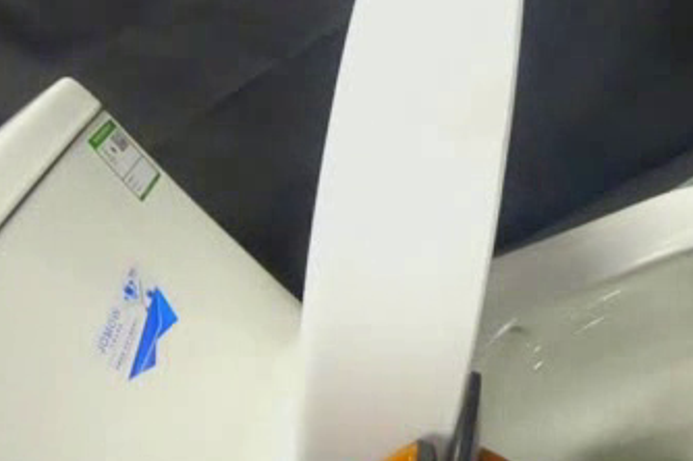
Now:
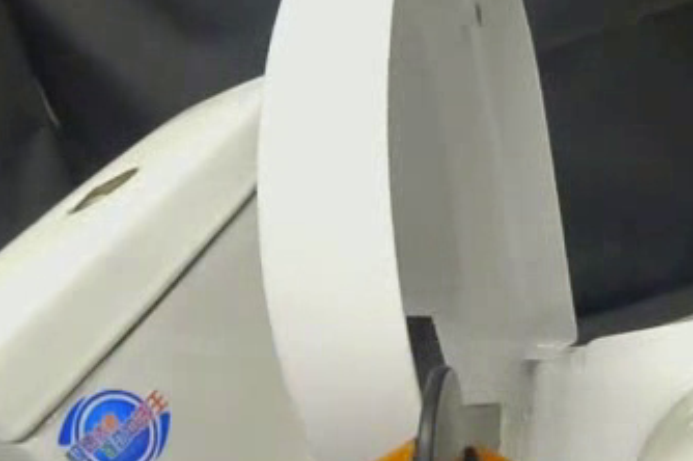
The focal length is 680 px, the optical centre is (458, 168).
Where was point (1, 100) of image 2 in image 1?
out of view
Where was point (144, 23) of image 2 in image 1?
out of view
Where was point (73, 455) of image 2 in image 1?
out of view
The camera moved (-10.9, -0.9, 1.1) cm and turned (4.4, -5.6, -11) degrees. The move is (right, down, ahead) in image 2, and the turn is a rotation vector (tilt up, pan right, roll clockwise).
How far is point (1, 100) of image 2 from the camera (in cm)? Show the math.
Match in image 1: out of view, so can't triangulate
Estimated depth ≈ 85.2 cm
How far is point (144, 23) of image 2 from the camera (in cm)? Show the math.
Match in image 1: out of view, so can't triangulate
Estimated depth ≈ 95.1 cm
